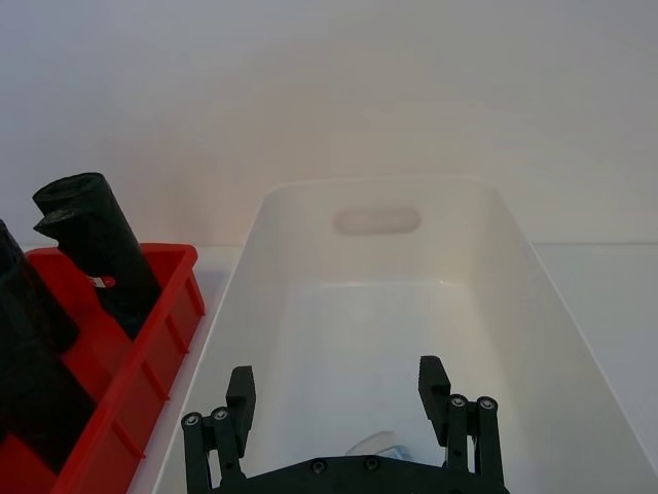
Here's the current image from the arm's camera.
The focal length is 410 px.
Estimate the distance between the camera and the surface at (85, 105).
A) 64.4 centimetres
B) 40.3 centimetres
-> B) 40.3 centimetres
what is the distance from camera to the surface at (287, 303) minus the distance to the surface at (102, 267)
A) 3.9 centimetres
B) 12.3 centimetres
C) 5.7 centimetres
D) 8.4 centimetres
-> D) 8.4 centimetres
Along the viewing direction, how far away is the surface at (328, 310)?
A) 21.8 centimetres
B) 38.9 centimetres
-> B) 38.9 centimetres
